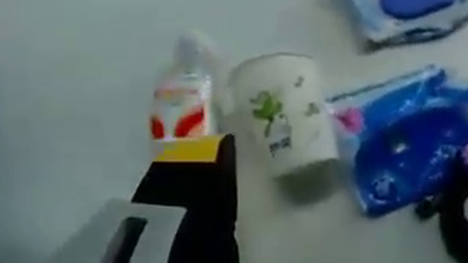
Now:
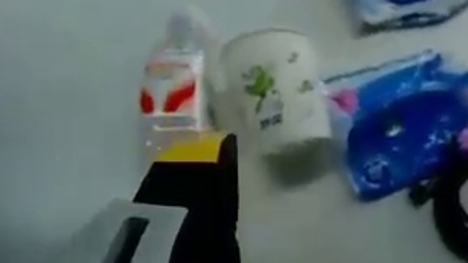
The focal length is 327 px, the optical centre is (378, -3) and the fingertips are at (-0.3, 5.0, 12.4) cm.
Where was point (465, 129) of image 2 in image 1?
out of view
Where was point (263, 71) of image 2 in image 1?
[270, 96]
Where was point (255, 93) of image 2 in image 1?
[263, 116]
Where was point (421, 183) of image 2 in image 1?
[426, 199]
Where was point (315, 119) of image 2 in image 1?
[322, 141]
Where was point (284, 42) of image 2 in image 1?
[290, 66]
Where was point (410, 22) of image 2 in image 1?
[414, 37]
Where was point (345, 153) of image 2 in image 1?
[352, 171]
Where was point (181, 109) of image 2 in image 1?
[192, 134]
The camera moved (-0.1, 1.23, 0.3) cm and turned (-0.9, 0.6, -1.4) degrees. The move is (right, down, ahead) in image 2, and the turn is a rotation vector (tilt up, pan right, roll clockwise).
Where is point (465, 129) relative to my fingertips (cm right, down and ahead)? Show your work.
Same point in image 1: out of view, so can't triangulate
Estimated depth ≈ 25.1 cm
Right of the camera ≈ 7.2 cm
Down from the camera ≈ 11.0 cm
Offset = (right, down, depth) - fingertips = (7.2, 11.0, 25.1) - (-0.3, 5.0, 12.4) = (7.5, 6.0, 12.7) cm
Between the fingers? no
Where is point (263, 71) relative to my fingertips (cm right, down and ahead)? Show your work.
Same point in image 1: (270, 96)
Lens distortion: too large to triangulate
Estimated depth ≈ 19.9 cm
Right of the camera ≈ -7.5 cm
Down from the camera ≈ 4.8 cm
Offset = (right, down, depth) - fingertips = (-7.5, 4.8, 19.9) - (-0.3, 5.0, 12.4) = (-7.2, -0.2, 7.5) cm
Between the fingers? no
